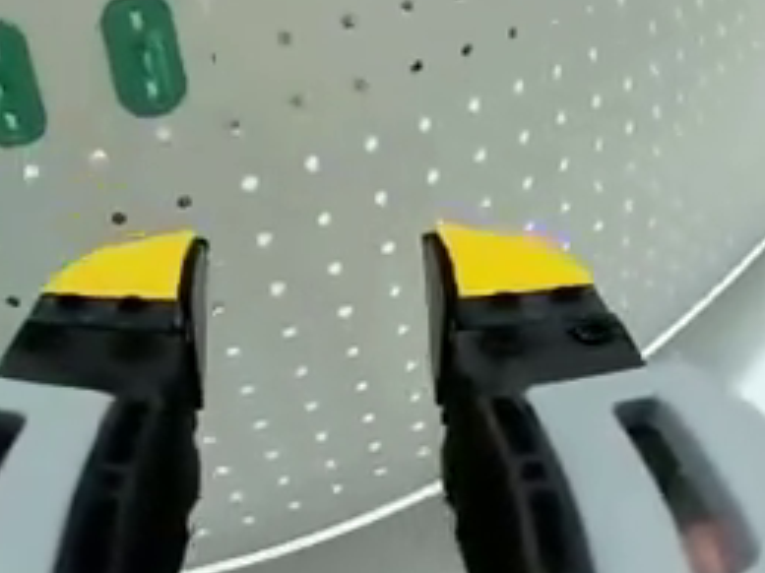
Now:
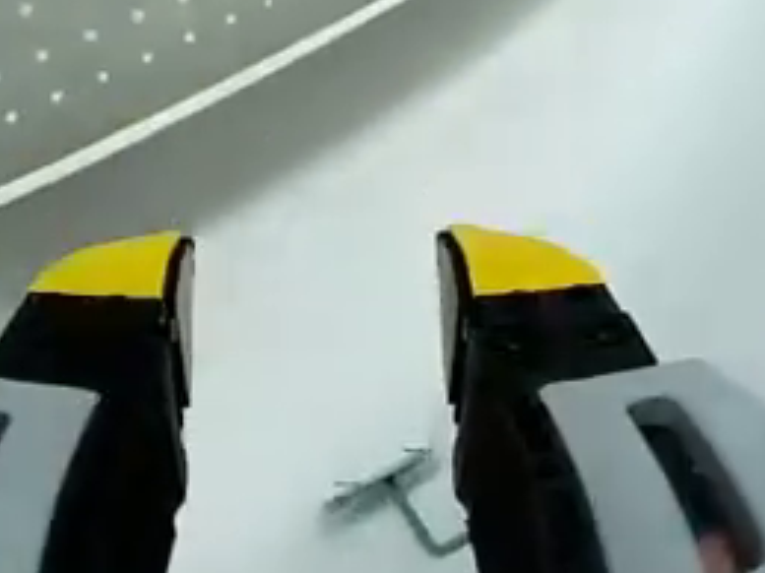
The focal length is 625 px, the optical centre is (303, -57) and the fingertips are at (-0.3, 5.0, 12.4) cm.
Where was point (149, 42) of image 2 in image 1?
[373, 411]
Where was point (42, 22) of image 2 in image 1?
[260, 395]
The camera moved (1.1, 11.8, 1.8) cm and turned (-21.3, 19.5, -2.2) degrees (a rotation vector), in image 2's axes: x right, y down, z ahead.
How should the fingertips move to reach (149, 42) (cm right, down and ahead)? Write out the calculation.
In image 1: (373, 411)
Lens distortion: too large to triangulate
Estimated depth ≈ 30.9 cm
Right of the camera ≈ -7.9 cm
Down from the camera ≈ 5.0 cm
From the fingertips = (right, down, depth) − fingertips = (-7.9, 5.0, 30.9) − (-0.3, 5.0, 12.4) = (-7.6, 0.0, 18.5) cm
Would the fingertips close on that exact spot? no
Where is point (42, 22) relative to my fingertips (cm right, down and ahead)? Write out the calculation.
In image 1: (260, 395)
Lens distortion: too large to triangulate
Estimated depth ≈ 26.6 cm
Right of the camera ≈ -11.9 cm
Down from the camera ≈ 3.6 cm
From the fingertips = (right, down, depth) − fingertips = (-11.9, 3.6, 26.6) − (-0.3, 5.0, 12.4) = (-11.6, -1.4, 14.2) cm
Would the fingertips close on that exact spot? no
